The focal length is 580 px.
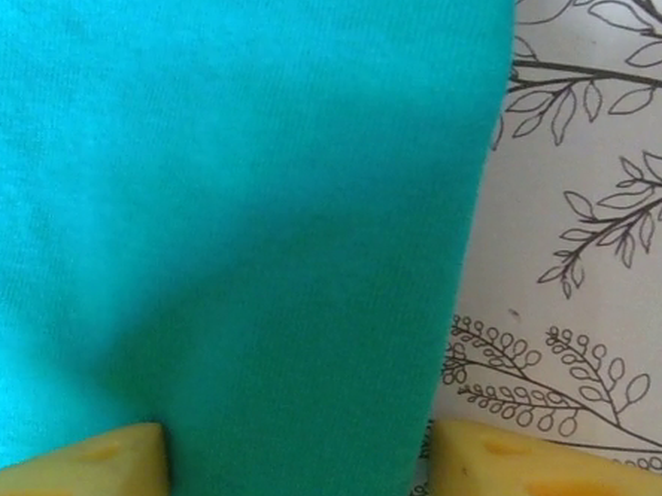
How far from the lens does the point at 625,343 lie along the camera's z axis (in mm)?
87

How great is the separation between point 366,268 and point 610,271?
3.6 cm

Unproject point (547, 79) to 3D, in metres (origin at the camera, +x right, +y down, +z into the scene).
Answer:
(0.030, -0.023, 0.081)

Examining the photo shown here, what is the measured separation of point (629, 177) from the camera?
82mm

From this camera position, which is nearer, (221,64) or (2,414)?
(221,64)

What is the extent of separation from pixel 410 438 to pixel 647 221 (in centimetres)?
4.5

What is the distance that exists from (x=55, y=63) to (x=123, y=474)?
0.055 m

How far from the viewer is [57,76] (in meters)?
0.076

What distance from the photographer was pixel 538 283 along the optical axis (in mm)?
87

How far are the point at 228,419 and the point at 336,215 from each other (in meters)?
0.035

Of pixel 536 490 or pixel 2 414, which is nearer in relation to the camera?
pixel 536 490

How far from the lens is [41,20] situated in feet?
0.241

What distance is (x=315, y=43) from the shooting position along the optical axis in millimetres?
72

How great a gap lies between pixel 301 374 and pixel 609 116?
56 millimetres

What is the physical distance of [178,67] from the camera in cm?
7.4

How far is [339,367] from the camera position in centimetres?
8.3

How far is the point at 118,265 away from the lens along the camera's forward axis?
0.269 ft

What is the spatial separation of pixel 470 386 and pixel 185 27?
0.219 ft

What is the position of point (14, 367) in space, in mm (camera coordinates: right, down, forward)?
(-51, 19, 90)

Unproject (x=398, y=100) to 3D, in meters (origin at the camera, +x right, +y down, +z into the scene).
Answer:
(0.008, -0.019, 0.073)
